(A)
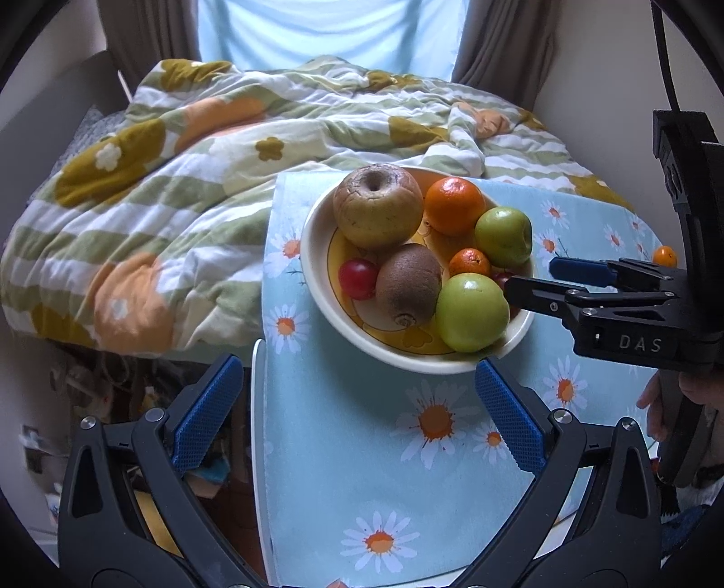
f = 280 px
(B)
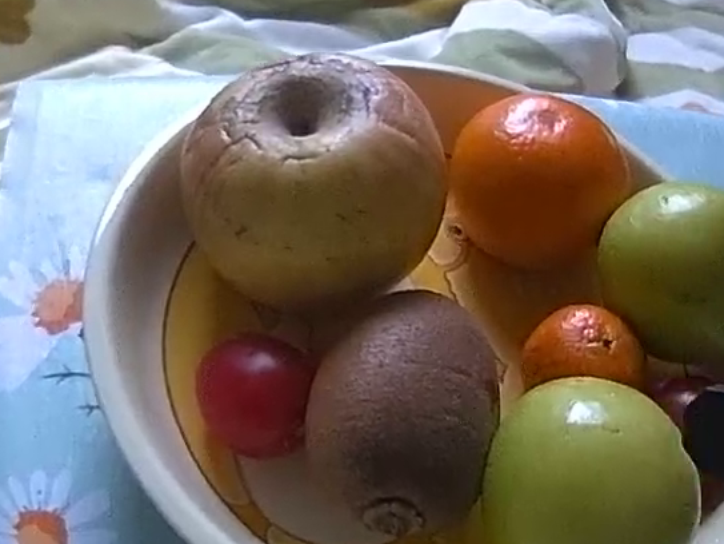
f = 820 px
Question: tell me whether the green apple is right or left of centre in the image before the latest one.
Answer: right

